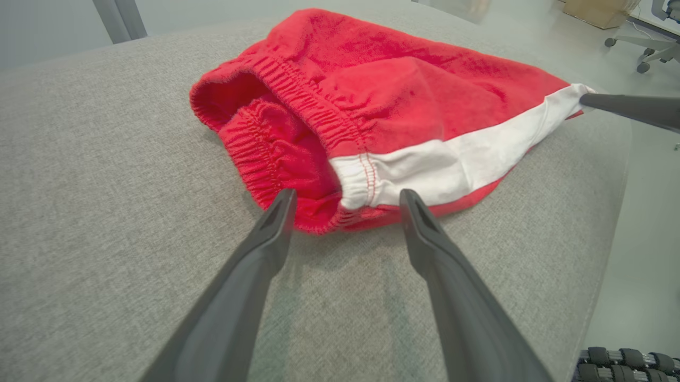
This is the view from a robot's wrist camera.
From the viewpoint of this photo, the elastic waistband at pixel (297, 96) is 11.9 cm away.
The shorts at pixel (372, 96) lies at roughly 12.3 cm from the camera.
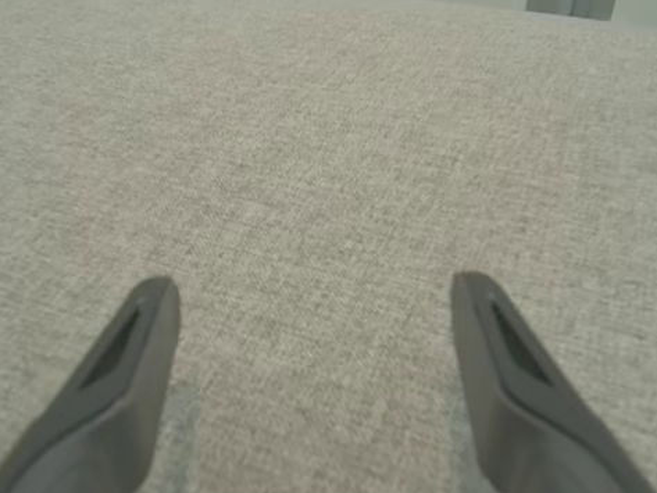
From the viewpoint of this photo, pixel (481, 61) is 21.7 cm away.
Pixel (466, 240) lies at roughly 14.4 cm from the camera.
